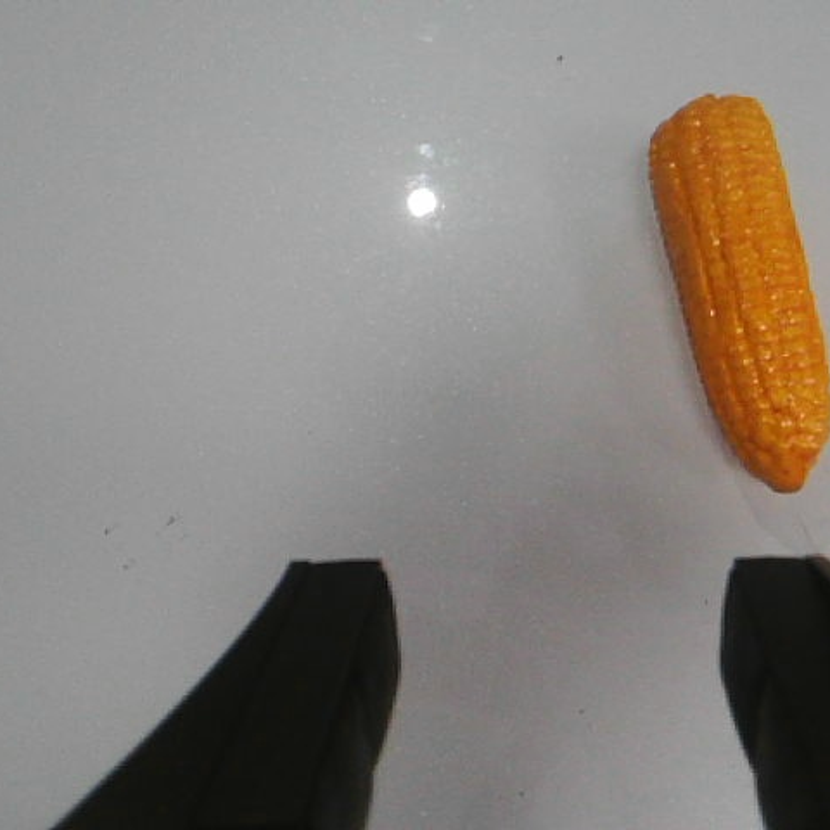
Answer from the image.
Operator: What's the physical length of the corn? Tell me briefly.
Robot: Along its longest axis, the corn measures 5.3 inches.
Operator: Please check if the corn's width goes beyond 1 inch. Answer yes or no.
Robot: yes
